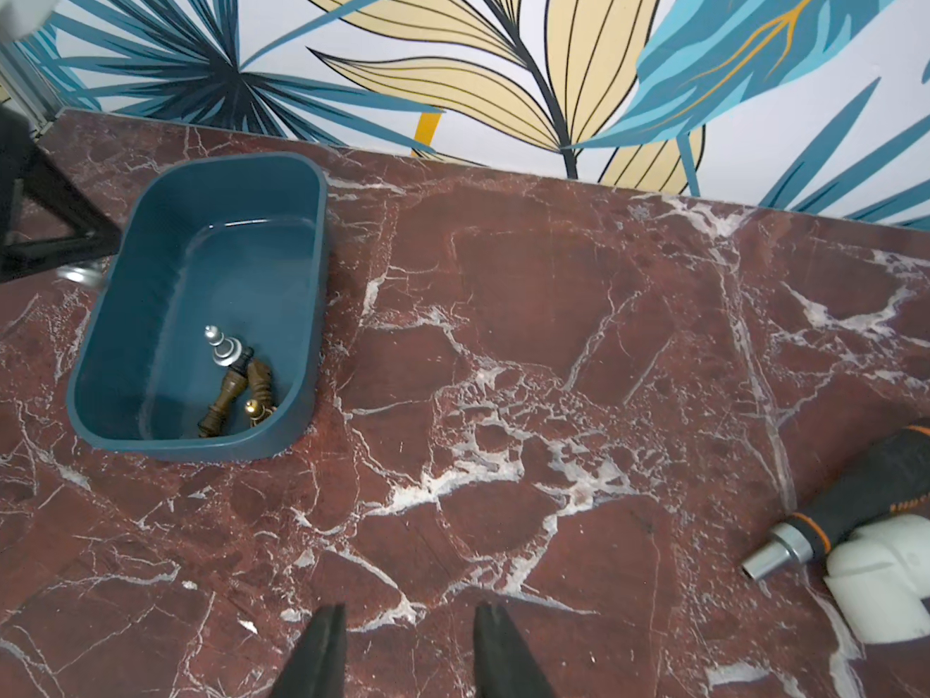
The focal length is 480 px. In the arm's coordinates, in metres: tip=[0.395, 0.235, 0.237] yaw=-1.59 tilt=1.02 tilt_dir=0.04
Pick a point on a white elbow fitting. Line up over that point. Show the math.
White elbow fitting: at (890, 579)
Where the gripper would land: (440, 659)
Offset right in the image ≈ 0.238 m
Offset up in the image ≈ 0.036 m
Image right, in the arm's axes = (cos(yaw), sin(yaw)) = (cos(-1.59), sin(-1.59)) = (-0.019, -1.000)
Image up, in the arm's axes = (-sin(yaw), cos(yaw)) = (1.000, -0.019)
Move = offset right × image right + offset up × image up = 0.238 × (-0.019, -1.000) + 0.036 × (1.000, -0.019) = (0.031, -0.239) m
Goal = tip + move = (0.395, 0.235) + (0.031, -0.239) = (0.426, -0.004) m
Distance to move = √(0.031² + (-0.239)²) = 0.241 m
Lined up before moving (within 0.02 m)? 0.241 ≥ 0.02, so no
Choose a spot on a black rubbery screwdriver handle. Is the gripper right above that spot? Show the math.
Black rubbery screwdriver handle: at (883, 481)
Where the gripper would land: (440, 659)
Offset right in the image ≈ 0.260 m
Offset up in the image ≈ 0.085 m
Image right, in the arm's axes = (cos(yaw), sin(yaw)) = (cos(-1.59), sin(-1.59)) = (-0.019, -1.000)
Image up, in the arm's axes = (-sin(yaw), cos(yaw)) = (1.000, -0.019)
Move = offset right × image right + offset up × image up = 0.260 × (-0.019, -1.000) + 0.085 × (1.000, -0.019) = (0.080, -0.262) m
Goal = tip + move = (0.395, 0.235) + (0.080, -0.262) = (0.475, -0.027) m
Distance to move = √(0.080² + (-0.262)²) = 0.274 m
Lined up (within 0.02 m)? 0.274 ≥ 0.02, so no
